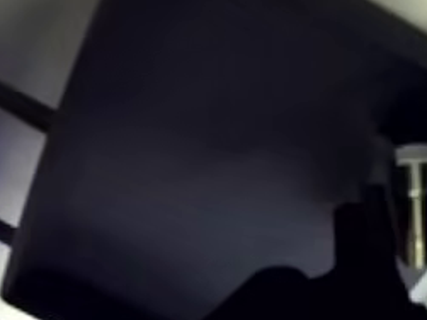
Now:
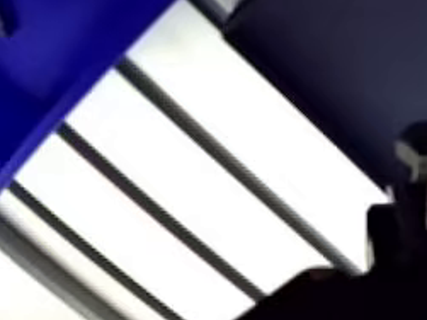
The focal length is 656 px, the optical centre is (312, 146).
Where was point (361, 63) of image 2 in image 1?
[210, 267]
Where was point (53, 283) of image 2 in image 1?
out of view
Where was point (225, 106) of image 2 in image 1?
out of view
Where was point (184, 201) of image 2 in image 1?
out of view
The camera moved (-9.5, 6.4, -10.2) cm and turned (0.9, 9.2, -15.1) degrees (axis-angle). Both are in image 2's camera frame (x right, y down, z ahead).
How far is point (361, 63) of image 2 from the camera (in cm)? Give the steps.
Match in image 1: (210, 267)
Lens distortion: small
Without the rotation = (210, 267) rotated by (-0.9, -9.2, 15.1) degrees = (68, 237)
Parallax in x = 68 − 361 = -293 px
Pixels from centre = 68 − 312 = -244 px
Depth = (focal length × move right − pixels from centre × move ahead) / parallax = (656 × (-9.5) − (-244) × (-10.2)) / (-293) = (-6232 − 2488.8) / (-293) = -8720.8 / (-293) = 29.8 cm
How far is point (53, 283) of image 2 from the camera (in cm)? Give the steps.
Match in image 1: out of view, so can't triangulate
Depth ≈ 35.0 cm
